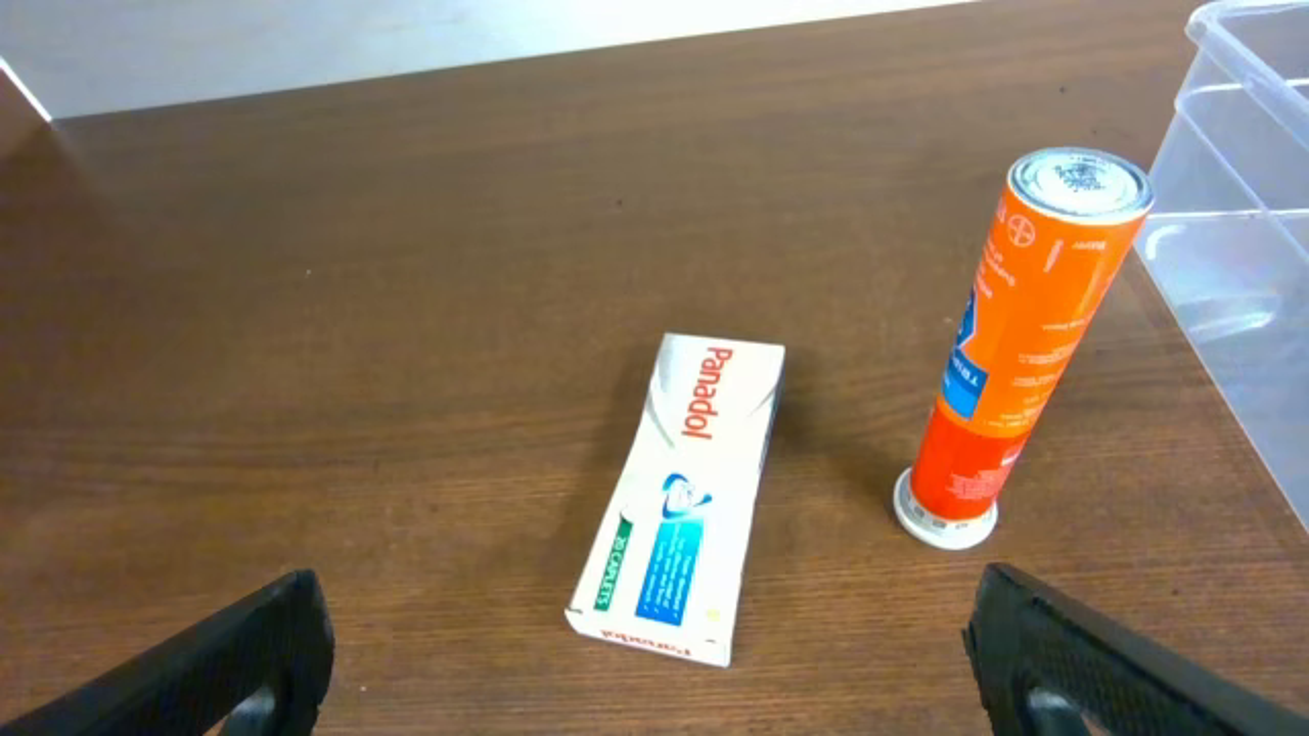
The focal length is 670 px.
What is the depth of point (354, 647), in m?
0.231
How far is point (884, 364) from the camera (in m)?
0.290
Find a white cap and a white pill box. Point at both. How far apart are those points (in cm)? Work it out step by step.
White cap: pixel (952, 534), depth ~ 22.7 cm
White pill box: pixel (657, 593), depth ~ 20.3 cm
Difference across the image ~ 10.2 cm
Depth difference = 22.7 - 20.3 = 2.4 cm
Straight-line distance = sqrt(difference across the image**2 + depth difference**2) = sqrt(10.2**2 + 2.4**2) = 10.5 cm
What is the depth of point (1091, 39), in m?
0.468
